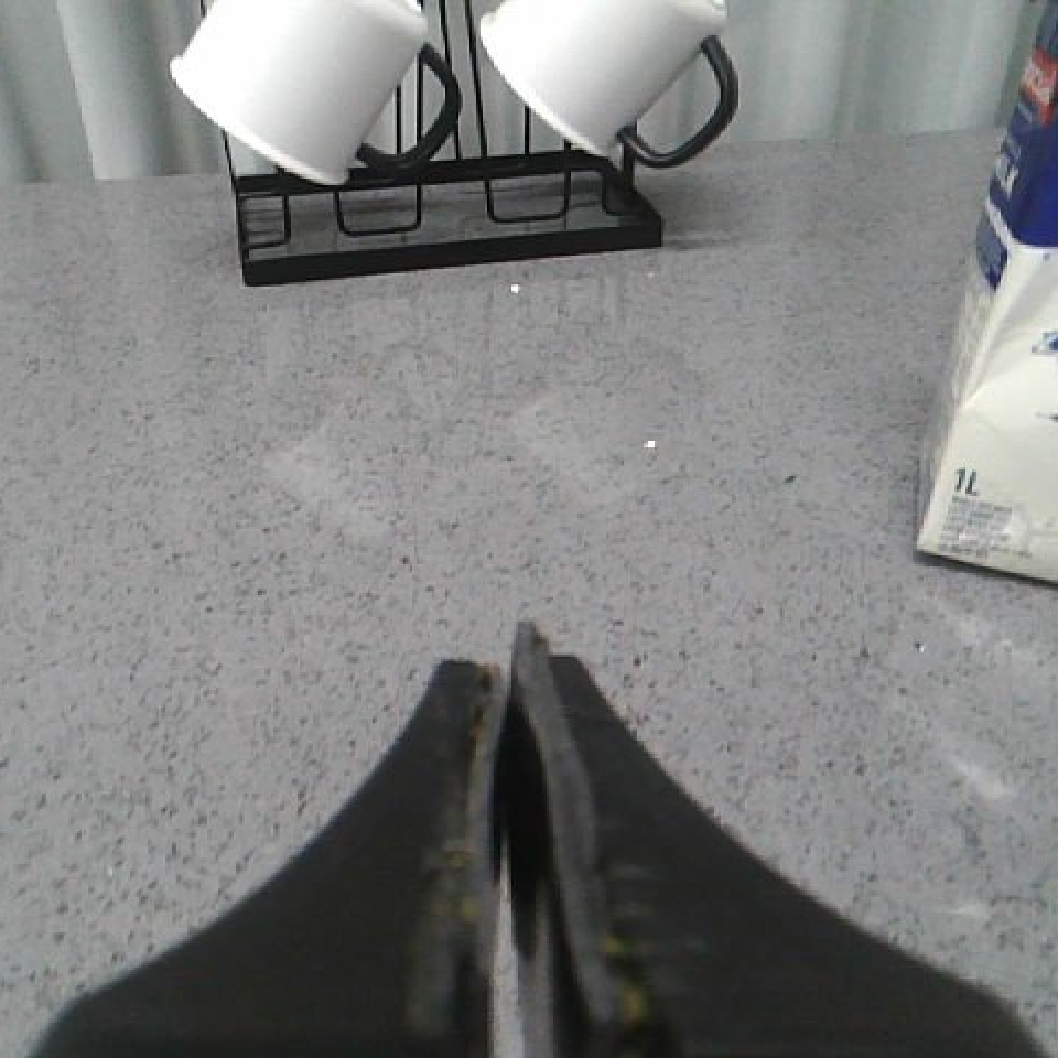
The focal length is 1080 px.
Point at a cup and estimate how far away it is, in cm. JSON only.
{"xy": [296, 78], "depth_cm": 47.2}
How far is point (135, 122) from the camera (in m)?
0.68
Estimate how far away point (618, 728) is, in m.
0.10
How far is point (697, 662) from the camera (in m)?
0.33
